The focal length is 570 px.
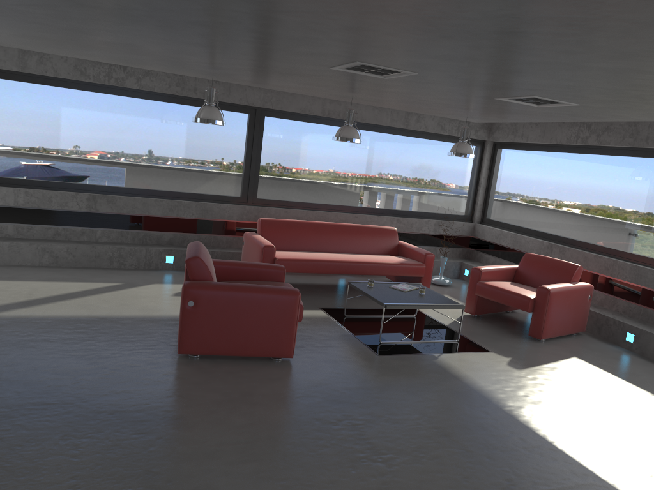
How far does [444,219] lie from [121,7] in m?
7.52

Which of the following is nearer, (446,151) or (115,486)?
(115,486)

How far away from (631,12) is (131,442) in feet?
11.5

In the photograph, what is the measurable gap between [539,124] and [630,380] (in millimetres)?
4577

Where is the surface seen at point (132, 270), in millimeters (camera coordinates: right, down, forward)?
(-2672, 355, 7780)

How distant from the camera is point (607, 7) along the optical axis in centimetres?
235

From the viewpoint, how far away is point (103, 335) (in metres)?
5.24

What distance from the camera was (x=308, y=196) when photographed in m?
9.18

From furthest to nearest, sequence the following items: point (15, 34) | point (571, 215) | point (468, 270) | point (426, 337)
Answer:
1. point (468, 270)
2. point (571, 215)
3. point (426, 337)
4. point (15, 34)

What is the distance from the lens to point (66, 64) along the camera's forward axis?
24.3 ft

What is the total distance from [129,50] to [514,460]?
4803 millimetres

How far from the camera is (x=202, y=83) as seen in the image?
8.08m

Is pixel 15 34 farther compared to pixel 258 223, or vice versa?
pixel 258 223

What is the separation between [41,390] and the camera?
160 inches

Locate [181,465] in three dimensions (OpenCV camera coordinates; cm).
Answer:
(-86, 130, 334)

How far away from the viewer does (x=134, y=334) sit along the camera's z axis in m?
5.39

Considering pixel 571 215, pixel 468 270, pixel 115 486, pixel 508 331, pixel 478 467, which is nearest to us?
pixel 115 486

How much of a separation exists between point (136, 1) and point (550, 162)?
24.0 ft

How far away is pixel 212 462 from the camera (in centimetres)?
341

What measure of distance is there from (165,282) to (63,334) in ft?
7.41

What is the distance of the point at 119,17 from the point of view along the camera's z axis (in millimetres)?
3832

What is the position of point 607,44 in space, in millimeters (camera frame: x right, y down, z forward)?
(1465, -1051, 2963)
